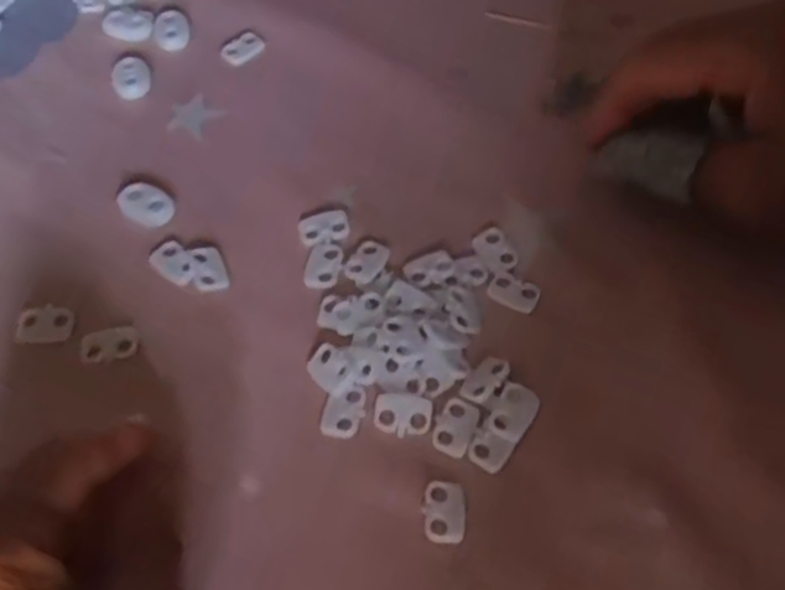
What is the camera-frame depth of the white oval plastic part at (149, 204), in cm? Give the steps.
Edges: (117, 204), (175, 204)
Real size parallel to the image plane ≈ 2.2 cm
Size in pixels = 175 - 117 = 58 px
Focal length ≈ 870 px
Distance = focal length · real size / size in pixels = 870 · 2.2 / 58 = 33.0 cm
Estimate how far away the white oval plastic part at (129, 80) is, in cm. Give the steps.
Edges: (130, 54), (130, 101)
Real size parallel to the image plane ≈ 2.0 cm
Size in pixels = 101 - 54 = 47 px
Distance = focal length · real size / size in pixels = 870 · 2.0 / 47 = 37.0 cm
